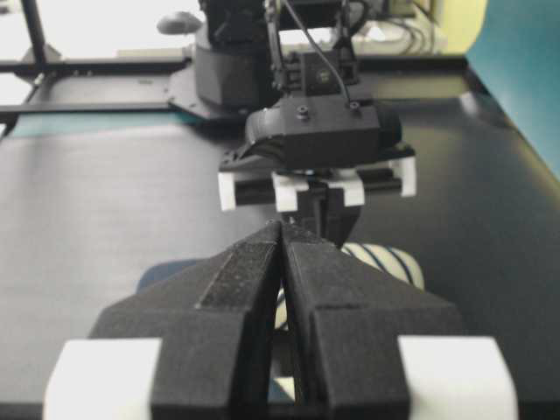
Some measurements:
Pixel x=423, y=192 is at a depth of 0.712 m.
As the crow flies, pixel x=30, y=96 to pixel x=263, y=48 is 0.421 m.
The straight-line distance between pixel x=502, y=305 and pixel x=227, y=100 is 0.488 m.
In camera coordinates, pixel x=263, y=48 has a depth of 0.805 m.
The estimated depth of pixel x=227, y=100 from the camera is 0.845 m.
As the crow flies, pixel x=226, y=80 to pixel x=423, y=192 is 0.327 m.
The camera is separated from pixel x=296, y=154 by 0.401 m.
